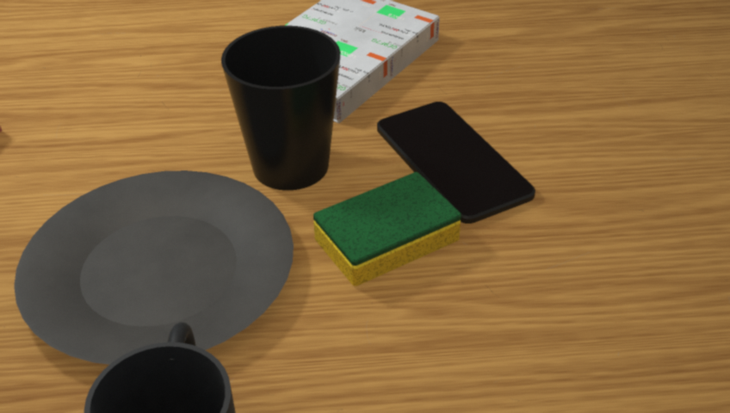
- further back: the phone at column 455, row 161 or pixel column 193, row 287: the phone at column 455, row 161
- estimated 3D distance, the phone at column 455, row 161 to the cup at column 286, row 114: 15.7 cm
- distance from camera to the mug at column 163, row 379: 51.8 cm
